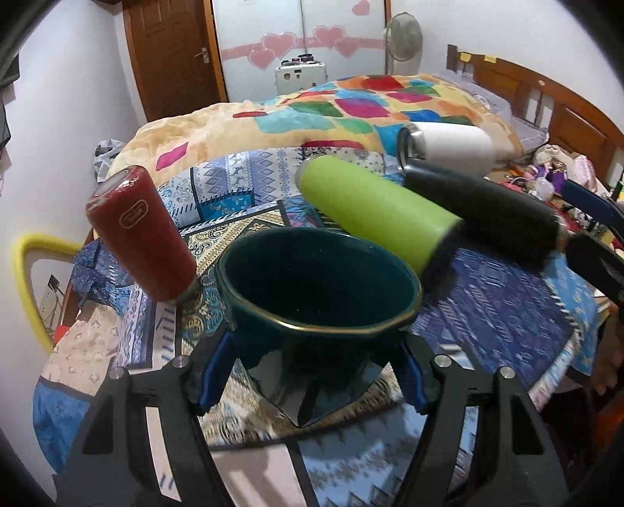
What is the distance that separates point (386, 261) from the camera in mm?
104

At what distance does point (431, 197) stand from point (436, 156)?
0.08 meters

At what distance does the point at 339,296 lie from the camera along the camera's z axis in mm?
125

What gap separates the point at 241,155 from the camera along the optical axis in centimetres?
41.9

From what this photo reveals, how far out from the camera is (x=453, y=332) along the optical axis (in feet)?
0.50

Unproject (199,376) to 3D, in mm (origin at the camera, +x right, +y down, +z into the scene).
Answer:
(-37, 41, 64)

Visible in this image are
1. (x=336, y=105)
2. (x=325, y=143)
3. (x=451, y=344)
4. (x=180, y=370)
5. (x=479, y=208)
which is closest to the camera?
(x=180, y=370)

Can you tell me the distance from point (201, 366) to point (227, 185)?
39.6 cm

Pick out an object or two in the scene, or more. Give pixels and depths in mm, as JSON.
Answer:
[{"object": "green bottle", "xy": [374, 215], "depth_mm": 180}, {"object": "red bottle", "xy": [142, 234], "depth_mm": 136}, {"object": "dark teal cup", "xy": [316, 289], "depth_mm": 126}]

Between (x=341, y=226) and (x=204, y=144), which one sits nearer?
(x=341, y=226)

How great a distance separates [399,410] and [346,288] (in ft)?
0.30

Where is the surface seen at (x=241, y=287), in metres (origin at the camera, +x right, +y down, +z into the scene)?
(-0.030, 0.015, 0.096)

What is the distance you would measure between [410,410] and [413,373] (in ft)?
0.28

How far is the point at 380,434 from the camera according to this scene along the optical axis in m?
0.11

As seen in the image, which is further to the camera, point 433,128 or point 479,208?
point 433,128

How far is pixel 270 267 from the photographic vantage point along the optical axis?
0.366ft

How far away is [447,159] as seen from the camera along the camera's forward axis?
0.24 m

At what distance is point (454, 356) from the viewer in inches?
5.50
